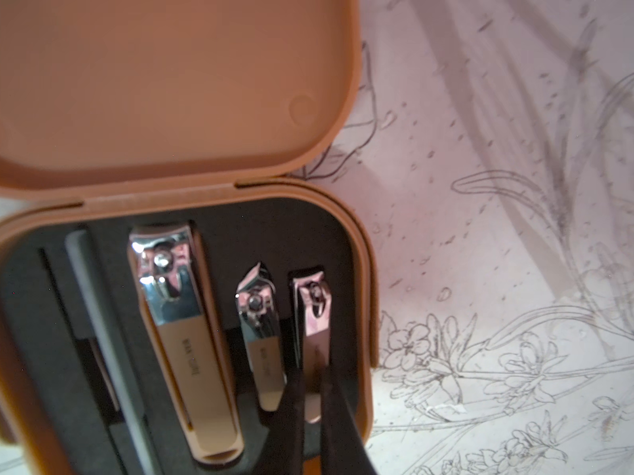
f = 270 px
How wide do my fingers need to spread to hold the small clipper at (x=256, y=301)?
1.1 cm.
